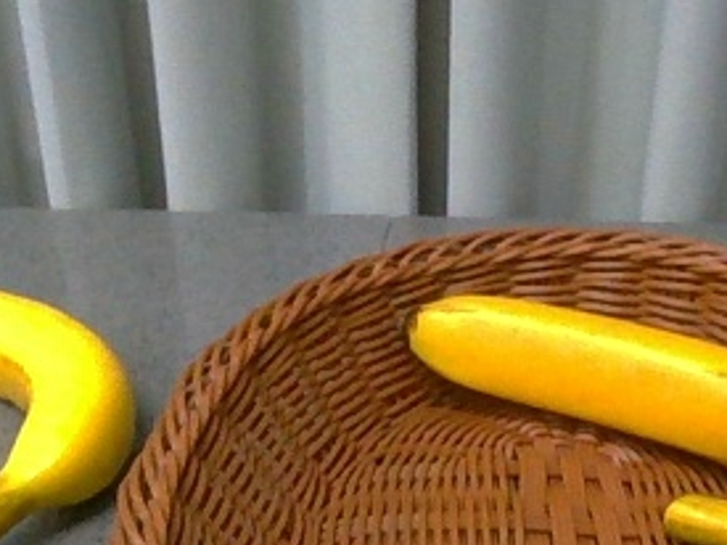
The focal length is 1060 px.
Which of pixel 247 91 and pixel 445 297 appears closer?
pixel 445 297

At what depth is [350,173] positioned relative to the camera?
64.2 centimetres

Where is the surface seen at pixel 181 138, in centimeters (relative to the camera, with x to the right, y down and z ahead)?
(-10.8, -7.8, 63.8)

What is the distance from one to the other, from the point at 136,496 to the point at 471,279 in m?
0.179

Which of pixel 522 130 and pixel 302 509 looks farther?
pixel 522 130

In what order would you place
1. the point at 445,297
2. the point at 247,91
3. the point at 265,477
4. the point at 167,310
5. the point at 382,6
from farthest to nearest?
1. the point at 247,91
2. the point at 382,6
3. the point at 167,310
4. the point at 445,297
5. the point at 265,477

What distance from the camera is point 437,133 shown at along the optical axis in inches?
25.07

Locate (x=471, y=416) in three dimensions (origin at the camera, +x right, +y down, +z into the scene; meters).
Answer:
(0.041, 0.055, 0.398)

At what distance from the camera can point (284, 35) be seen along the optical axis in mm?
633

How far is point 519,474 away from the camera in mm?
366

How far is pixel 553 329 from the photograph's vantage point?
0.377 meters

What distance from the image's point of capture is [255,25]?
0.629 metres

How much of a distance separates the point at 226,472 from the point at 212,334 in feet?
0.622

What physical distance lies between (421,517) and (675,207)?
0.356 metres

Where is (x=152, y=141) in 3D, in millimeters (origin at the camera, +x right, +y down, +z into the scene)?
(-130, -79, 664)

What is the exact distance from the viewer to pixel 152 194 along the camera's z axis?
678mm

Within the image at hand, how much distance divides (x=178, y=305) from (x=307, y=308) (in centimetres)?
16.9

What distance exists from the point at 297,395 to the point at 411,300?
0.210 feet

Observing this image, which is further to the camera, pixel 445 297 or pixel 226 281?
pixel 226 281

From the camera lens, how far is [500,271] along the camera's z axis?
0.412 metres

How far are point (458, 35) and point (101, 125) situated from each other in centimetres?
21.9

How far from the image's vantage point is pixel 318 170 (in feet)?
2.153

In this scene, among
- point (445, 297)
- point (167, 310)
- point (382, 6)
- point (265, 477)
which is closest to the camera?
point (265, 477)
